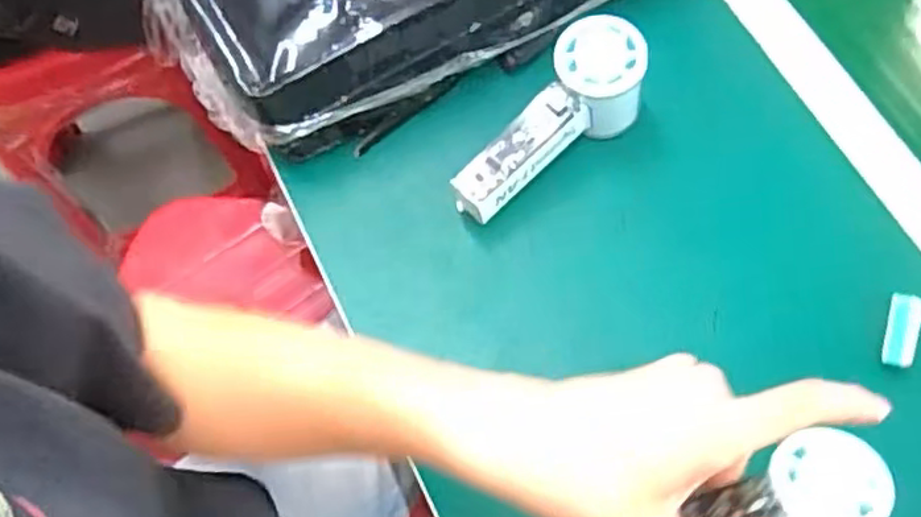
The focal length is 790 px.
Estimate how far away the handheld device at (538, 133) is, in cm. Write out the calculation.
Endpoints: (632, 24), (480, 225)
Actual size: about 16.3 cm
Size in pixels = sqrt((632 - 480)^2 + (225 - 24)^2) = 252 px
Depth = focal length * actual size / size in pixels = 790 * 16.3 / 252 = 51.1 cm
